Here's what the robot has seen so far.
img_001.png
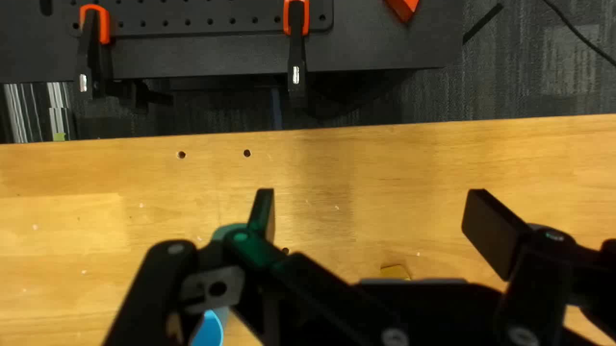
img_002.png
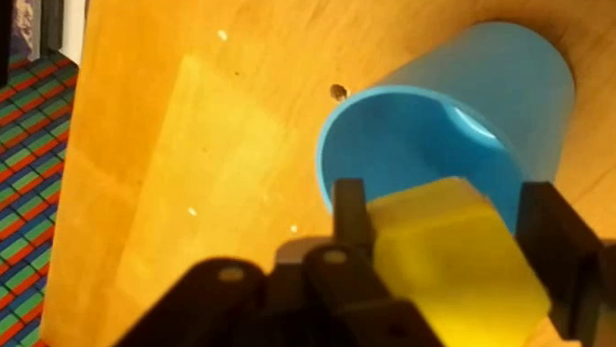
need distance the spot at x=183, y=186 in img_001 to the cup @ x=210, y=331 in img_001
About 17.4 cm.
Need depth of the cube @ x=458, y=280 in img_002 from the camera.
About 14.5 cm.
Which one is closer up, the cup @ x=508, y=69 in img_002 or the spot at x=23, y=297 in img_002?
Looks like the cup @ x=508, y=69 in img_002.
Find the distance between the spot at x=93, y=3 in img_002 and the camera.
Estimated at 38.4 cm.
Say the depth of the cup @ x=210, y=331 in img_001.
39.9 cm, roughly.
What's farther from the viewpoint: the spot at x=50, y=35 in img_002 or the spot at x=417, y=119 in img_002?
The spot at x=50, y=35 in img_002 is further.
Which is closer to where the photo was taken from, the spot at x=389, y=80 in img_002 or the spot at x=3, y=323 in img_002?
The spot at x=389, y=80 in img_002 is the nearer one.
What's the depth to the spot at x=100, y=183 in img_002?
Estimated at 48.6 cm.
